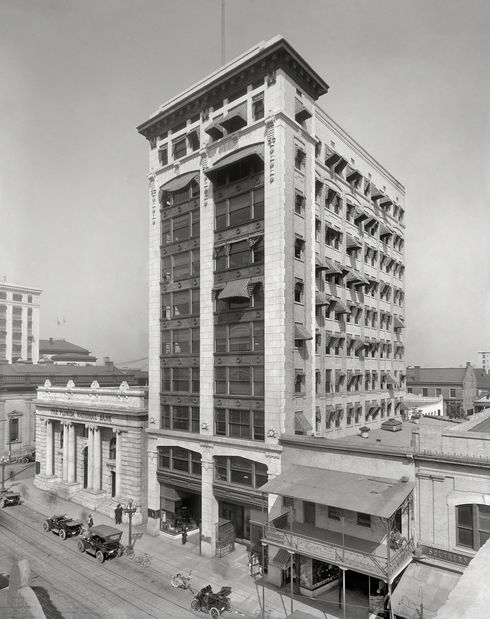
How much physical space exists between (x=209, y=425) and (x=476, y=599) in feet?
88.1

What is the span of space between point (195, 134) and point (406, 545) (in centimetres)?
3324

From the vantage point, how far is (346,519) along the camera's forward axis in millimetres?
25031

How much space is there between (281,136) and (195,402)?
70.2ft

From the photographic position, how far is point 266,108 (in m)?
31.9

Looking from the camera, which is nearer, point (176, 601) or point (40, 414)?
point (176, 601)

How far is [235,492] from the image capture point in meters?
31.3

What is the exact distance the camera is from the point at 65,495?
149 feet

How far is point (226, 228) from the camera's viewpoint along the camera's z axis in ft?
112

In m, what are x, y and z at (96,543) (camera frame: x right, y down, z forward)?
(-10.59, 16.70, 31.20)

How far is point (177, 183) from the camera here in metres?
37.8

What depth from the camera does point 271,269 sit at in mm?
30875

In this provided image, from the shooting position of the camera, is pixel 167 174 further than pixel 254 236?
Yes

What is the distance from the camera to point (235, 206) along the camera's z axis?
33844mm

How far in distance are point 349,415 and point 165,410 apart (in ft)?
58.3

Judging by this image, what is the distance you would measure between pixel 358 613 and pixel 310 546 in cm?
482

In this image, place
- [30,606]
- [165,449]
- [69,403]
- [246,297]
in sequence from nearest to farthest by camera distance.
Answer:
[30,606] → [246,297] → [165,449] → [69,403]

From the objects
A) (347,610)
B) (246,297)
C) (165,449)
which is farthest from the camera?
(165,449)

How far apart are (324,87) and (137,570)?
1526 inches

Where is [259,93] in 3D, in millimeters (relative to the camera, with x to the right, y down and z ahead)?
(1081, -16155, 32656)

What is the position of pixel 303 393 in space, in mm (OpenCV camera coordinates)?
(4365, 6246, 32562)

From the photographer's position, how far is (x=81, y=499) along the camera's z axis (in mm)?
43500

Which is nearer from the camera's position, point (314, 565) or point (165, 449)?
point (314, 565)
